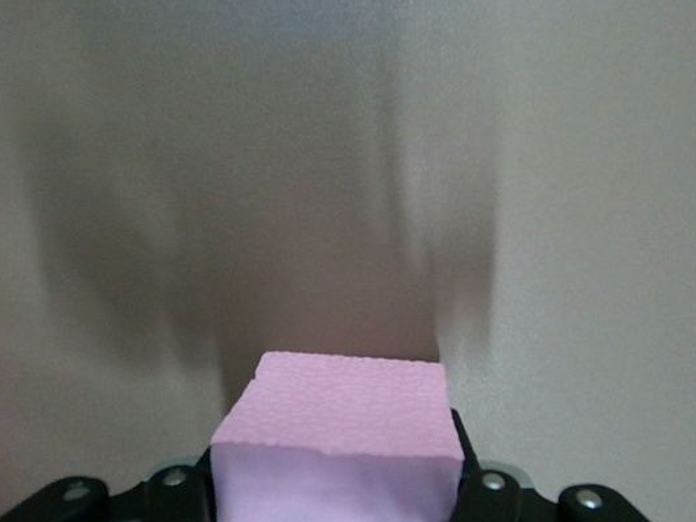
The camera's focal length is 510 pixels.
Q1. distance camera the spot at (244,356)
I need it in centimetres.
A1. Around 17.1 centimetres

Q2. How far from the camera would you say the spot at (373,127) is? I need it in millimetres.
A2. Around 154 millimetres

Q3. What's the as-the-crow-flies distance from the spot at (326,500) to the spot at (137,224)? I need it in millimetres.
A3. Around 100 millimetres

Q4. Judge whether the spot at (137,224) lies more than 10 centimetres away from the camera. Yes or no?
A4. Yes

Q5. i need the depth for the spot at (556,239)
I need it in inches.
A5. Around 6.3 inches

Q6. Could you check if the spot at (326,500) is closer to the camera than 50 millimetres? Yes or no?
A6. No

